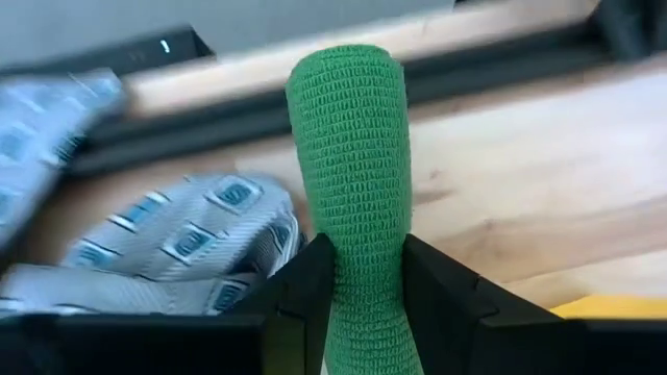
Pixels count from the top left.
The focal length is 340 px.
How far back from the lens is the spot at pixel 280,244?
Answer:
I'd say 15.7 cm.
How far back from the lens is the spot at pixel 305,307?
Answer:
I'd say 6.2 cm.
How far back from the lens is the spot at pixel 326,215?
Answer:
I'd say 10.1 cm.
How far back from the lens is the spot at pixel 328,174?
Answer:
I'd say 10.1 cm.
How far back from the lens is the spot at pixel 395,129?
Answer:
I'd say 10.4 cm.
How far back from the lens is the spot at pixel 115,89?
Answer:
I'd say 16.8 cm.
